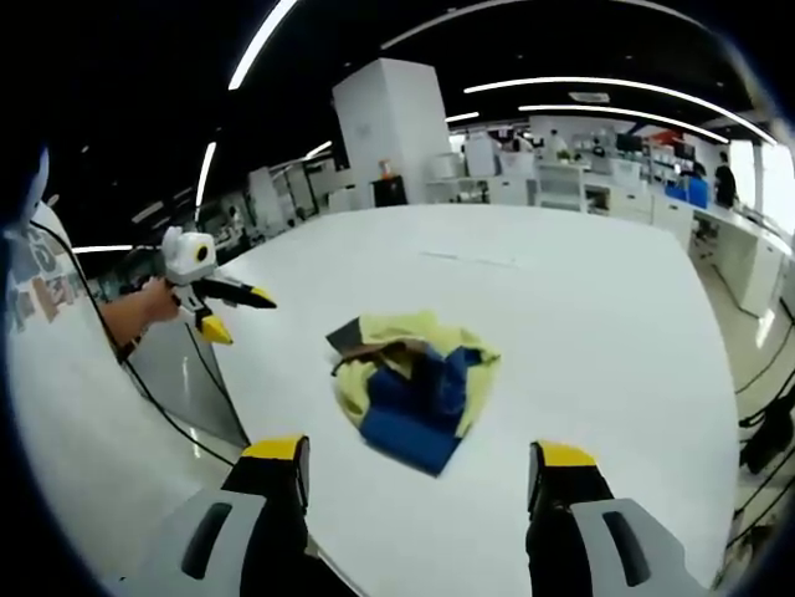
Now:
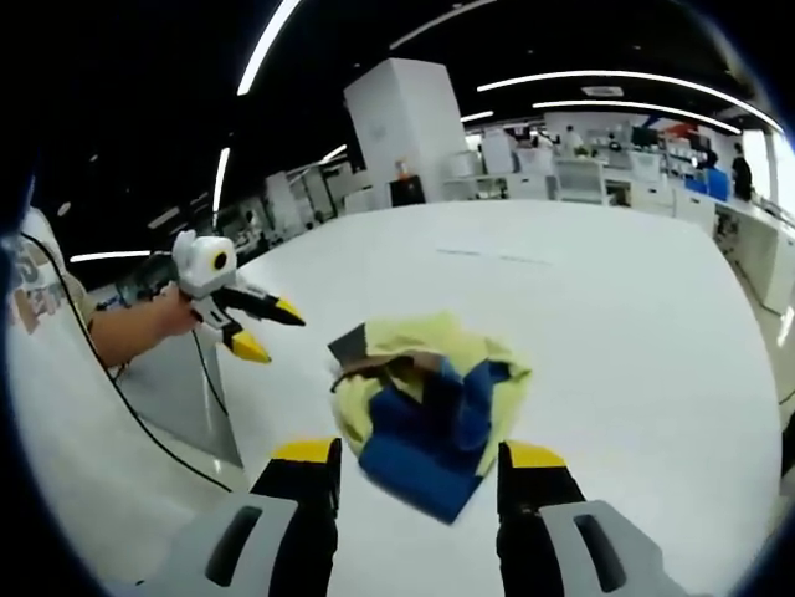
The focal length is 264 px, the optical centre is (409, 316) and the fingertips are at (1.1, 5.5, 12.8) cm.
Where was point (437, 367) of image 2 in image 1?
[424, 350]
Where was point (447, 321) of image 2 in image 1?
[428, 317]
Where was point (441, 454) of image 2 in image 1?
[426, 420]
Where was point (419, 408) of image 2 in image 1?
[408, 383]
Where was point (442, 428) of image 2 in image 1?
[427, 399]
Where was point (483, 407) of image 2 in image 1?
[459, 382]
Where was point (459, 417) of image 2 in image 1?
[440, 391]
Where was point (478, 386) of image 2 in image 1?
[456, 366]
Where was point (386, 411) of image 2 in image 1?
[381, 387]
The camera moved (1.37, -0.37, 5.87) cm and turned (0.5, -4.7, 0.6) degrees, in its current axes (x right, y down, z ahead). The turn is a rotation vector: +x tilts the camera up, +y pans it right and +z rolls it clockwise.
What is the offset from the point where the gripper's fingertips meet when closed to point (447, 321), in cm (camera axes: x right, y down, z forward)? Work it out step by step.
In image 1: (428, 317)
Lens distortion: small
With the camera's turn undone = (428, 317) rotated by (-0.5, 4.7, -0.6) degrees = (450, 319)
Disparity in x = 450 − 447 = 3 px, too small to triangulate
Depth by eye ≈ 32.4 cm
Right of the camera = (x − centre x) × depth ÷ focal length = (447 − 409) × 32.4 ÷ 264 = 4.7 cm
Down from the camera = (y − centre y) × depth ÷ focal length = (321 − 316) × 32.4 ÷ 264 = 0.6 cm
Offset = (right, down, depth) − fingertips = (4.7, 0.6, 32.4) − (1.1, 5.5, 12.8) = (3.6, -4.9, 19.6) cm
Between the fingers? no
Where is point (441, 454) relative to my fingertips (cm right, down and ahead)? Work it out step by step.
In image 1: (426, 420)
Lens distortion: too large to triangulate
Depth by eye ≈ 19.3 cm
Right of the camera ≈ 2.6 cm
Down from the camera ≈ 11.3 cm
Offset = (right, down, depth) − fingertips = (2.6, 11.3, 19.3) − (1.1, 5.5, 12.8) = (1.5, 5.8, 6.5) cm
Between the fingers? no
